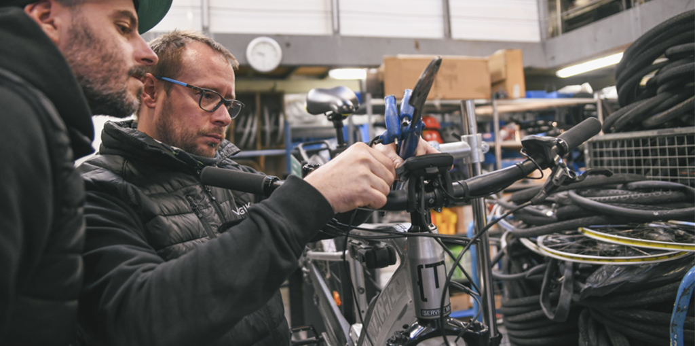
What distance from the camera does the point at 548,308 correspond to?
1.35 metres

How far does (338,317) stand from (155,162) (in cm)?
93

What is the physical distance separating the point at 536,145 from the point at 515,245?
1.08 meters

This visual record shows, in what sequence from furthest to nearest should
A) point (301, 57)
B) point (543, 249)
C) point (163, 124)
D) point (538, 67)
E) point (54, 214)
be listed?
point (538, 67), point (301, 57), point (543, 249), point (163, 124), point (54, 214)

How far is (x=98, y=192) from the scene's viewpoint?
725 millimetres

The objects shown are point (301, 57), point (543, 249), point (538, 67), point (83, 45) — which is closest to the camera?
point (83, 45)

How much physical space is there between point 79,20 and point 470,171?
3.36ft

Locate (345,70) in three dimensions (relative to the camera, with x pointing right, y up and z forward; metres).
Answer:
(-0.03, 1.28, 4.89)

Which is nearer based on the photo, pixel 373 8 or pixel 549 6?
pixel 373 8

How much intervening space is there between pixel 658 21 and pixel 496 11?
2097 mm

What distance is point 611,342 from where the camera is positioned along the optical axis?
4.04ft

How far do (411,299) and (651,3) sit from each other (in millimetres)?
4401

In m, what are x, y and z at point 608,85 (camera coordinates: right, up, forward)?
(4.57, 1.52, 6.84)

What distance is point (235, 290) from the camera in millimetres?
532

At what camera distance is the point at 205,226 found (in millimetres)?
871

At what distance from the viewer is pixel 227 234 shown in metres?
0.57

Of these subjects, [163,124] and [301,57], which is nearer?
[163,124]

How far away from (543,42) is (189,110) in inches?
223

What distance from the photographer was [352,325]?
4.79 feet

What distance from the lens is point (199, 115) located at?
3.28 feet

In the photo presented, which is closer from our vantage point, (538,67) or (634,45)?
(634,45)

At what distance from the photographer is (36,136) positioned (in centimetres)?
40

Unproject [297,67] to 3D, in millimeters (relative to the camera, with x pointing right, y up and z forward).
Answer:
(-634, 1338, 4961)
